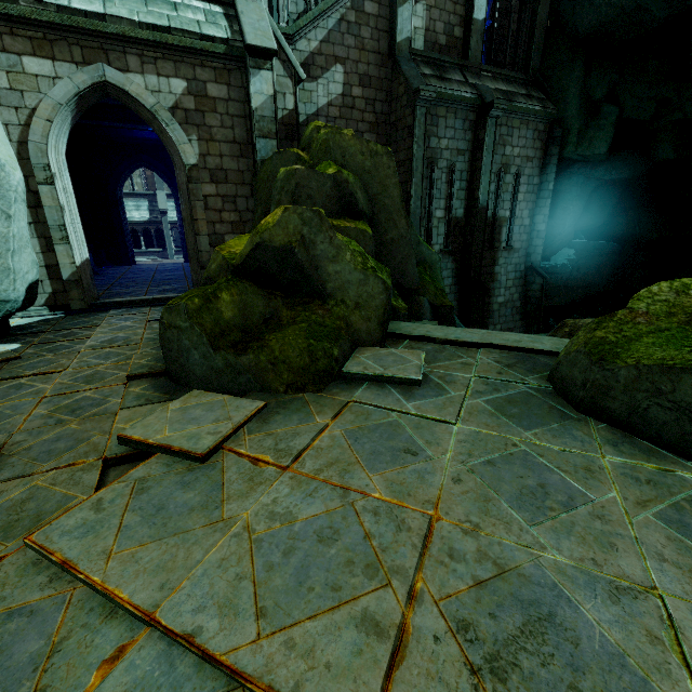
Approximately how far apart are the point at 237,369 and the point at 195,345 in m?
0.66

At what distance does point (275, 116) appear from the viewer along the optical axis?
30.5 feet

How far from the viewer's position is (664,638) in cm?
171

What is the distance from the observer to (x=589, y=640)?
170 centimetres

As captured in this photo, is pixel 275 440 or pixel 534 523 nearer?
pixel 534 523

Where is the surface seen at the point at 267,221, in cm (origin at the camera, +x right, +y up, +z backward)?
(-122, 194, -538)

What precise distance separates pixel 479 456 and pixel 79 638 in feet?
9.55

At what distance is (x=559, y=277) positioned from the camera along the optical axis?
18688 mm

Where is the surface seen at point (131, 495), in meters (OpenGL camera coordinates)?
(-1.64, -1.15, -2.65)

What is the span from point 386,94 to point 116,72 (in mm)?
8252

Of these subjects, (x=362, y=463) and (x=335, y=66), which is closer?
(x=362, y=463)

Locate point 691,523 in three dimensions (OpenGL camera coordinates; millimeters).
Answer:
(2365, -1218, -2369)

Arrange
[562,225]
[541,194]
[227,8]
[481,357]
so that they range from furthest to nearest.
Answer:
[562,225]
[541,194]
[227,8]
[481,357]

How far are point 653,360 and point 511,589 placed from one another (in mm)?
2591

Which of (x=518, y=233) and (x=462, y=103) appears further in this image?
(x=518, y=233)

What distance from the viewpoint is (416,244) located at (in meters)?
10.1

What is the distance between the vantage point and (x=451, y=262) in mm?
14148

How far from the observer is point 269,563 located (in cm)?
208

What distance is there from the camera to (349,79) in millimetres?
11414

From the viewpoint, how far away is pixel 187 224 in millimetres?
9508

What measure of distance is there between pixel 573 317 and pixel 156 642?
2424 centimetres

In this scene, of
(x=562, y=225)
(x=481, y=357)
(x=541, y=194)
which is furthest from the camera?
(x=562, y=225)

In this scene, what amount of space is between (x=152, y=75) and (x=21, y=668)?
10786 millimetres
